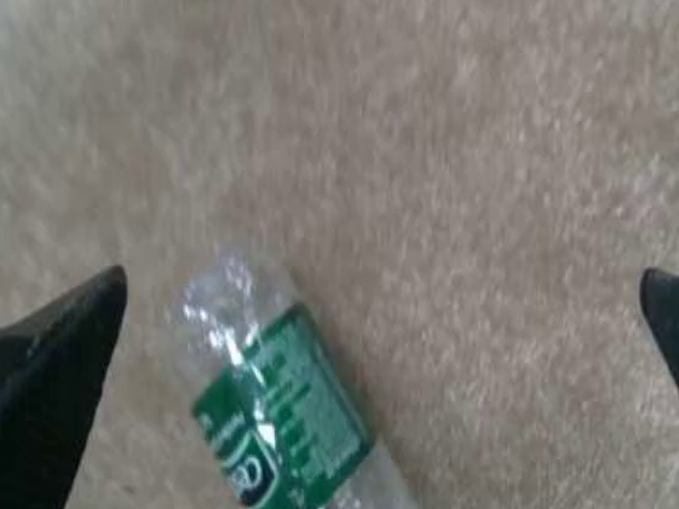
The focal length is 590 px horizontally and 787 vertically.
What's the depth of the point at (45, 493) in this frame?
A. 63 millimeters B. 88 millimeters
B
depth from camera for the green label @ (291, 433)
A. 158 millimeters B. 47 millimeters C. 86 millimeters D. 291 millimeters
D
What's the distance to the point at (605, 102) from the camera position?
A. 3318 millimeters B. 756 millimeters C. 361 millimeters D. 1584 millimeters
C
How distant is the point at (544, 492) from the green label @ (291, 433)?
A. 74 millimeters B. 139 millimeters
B
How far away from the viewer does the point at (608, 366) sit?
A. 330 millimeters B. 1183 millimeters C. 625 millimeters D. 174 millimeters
A
